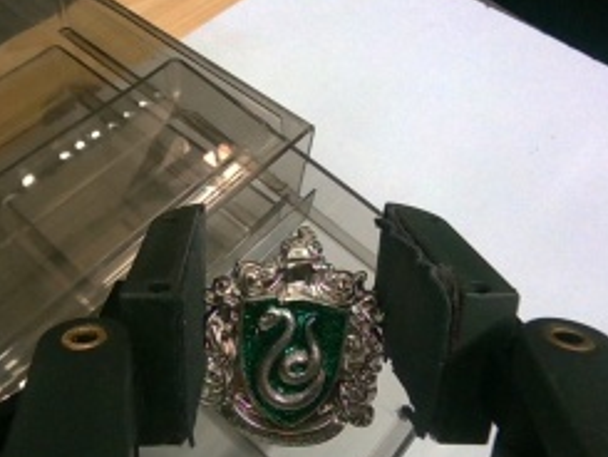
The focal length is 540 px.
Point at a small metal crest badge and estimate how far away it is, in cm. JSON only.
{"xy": [291, 311], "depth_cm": 8.3}
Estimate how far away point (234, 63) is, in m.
0.332
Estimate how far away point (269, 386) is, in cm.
8.1
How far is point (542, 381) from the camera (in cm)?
6.2
